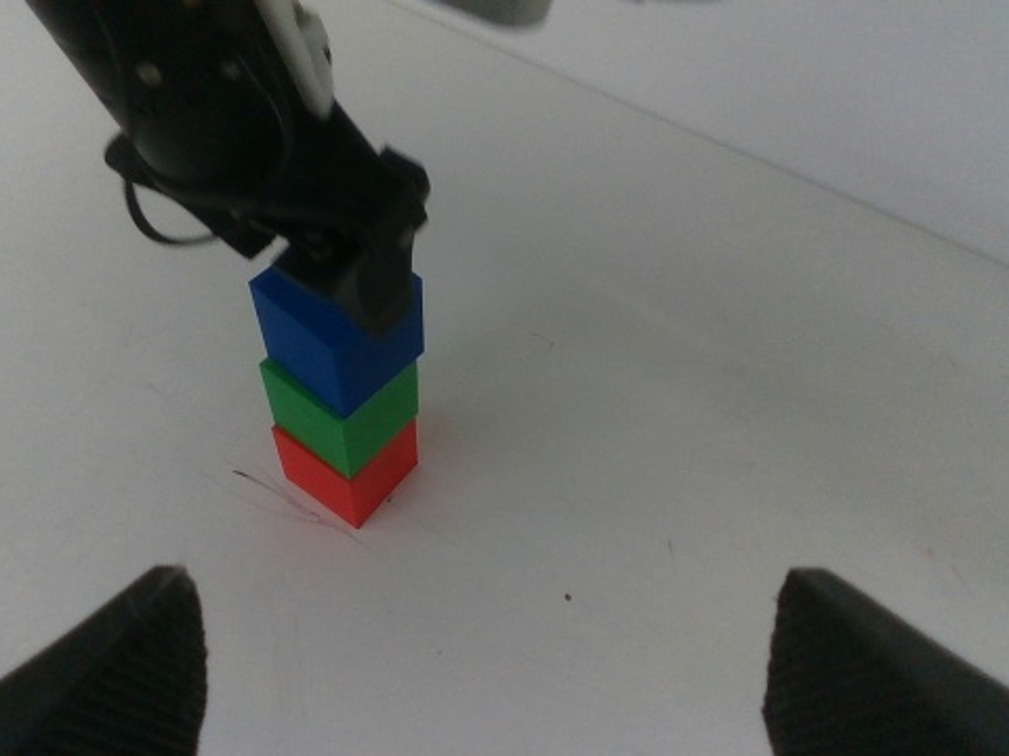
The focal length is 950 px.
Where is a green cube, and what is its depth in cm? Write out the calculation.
Pixel: (345, 439)
Edge pixels: (274, 417), (409, 421)
Apparent size = √((409 - 274)² + (421 - 417)²) = 135 px
Actual size ≈ 6.3 cm
Distance from the camera = focal length × actual size / apparent size = 950 × 6.3 / 135 = 44.3 cm
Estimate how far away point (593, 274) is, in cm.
59.2
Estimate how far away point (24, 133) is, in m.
0.652
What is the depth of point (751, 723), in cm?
43.6
